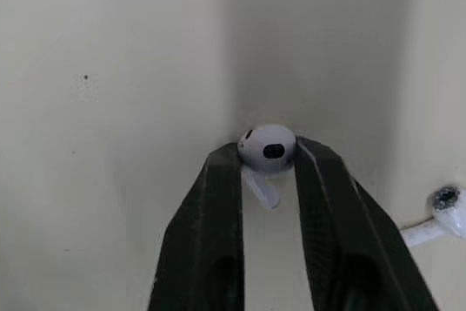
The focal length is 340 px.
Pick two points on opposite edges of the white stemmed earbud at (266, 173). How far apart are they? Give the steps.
True size ≈ 2.5 cm
Opposite edges: (266, 125), (266, 207)
Size in pixels = 207 − 125 = 82 px
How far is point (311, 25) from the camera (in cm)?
8.8
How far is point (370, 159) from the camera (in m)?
0.108
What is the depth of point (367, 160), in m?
0.108
